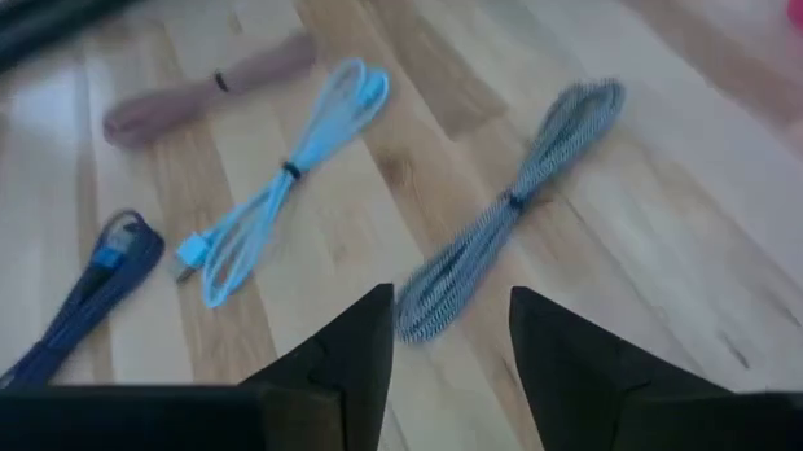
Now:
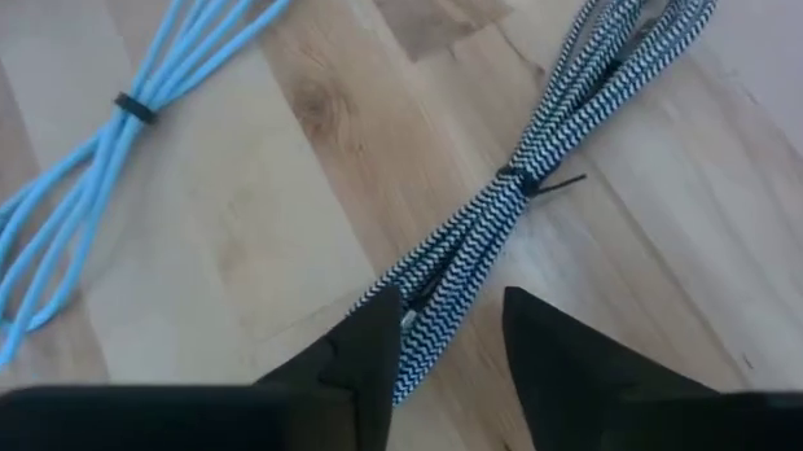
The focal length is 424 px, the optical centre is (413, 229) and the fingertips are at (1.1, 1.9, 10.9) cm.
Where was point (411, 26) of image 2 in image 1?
[450, 119]
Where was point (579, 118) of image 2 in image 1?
[546, 163]
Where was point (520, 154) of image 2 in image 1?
[511, 185]
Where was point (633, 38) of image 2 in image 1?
[578, 119]
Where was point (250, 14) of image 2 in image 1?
[356, 116]
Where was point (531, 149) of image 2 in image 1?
[518, 182]
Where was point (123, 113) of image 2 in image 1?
[284, 172]
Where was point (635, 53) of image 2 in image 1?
[579, 127]
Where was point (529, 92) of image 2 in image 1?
[521, 154]
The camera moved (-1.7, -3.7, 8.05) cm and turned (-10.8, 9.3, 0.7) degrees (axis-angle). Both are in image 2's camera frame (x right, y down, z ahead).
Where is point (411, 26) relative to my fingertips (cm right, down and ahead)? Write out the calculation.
In image 1: (450, 119)
Lens distortion: small
Without the rotation = (450, 119) rotated by (10.8, -9.3, -0.7) degrees = (379, 28)
Shift in x = 379 - 411 = -32 px
Pixels from centre = 379 - 413 = -34 px
Depth = (focal length * move right - pixels from centre * move ahead) / shift = (424 * (-1.7) - (-34) * 8.05) / (-32) = (-720.8 - (-273.7)) / (-32) = -447.1 / (-32) = 14.0 cm
Right of the camera = (x - centre x) * depth / focal length = (411 - 413) * 14.0 / 424 = -0.1 cm
Down from the camera = (y - centre y) * depth / focal length = (26 - 229) * 14.0 / 424 = -6.7 cm
From the fingertips = (right, down, depth) - fingertips = (-0.1, -6.7, 14.0) - (1.1, 1.9, 10.9) = (-1.2, -8.6, 3.1) cm
Is that point where the fingertips would close? no
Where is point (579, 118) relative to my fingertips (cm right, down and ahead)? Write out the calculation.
In image 1: (546, 163)
Lens distortion: small
Without the rotation = (546, 163) rotated by (10.8, -9.3, -0.7) degrees = (476, 80)
Shift in x = 476 - 579 = -103 px
Pixels from centre = 476 - 413 = 63 px
Depth = (focal length * move right - pixels from centre * move ahead) / shift = (424 * (-1.7) - 63 * 8.05) / (-103) = (-720.8 - 507.15) / (-103) = -1227.95 / (-103) = 11.9 cm
Right of the camera = (x - centre x) * depth / focal length = (579 - 413) * 11.9 / 424 = 4.7 cm
Down from the camera = (y - centre y) * depth / focal length = (118 - 229) * 11.9 / 424 = -3.1 cm
From the fingertips = (right, down, depth) - fingertips = (4.7, -3.1, 11.9) - (1.1, 1.9, 10.9) = (3.6, -5.0, 1.0) cm
Is that point where the fingertips would close? no
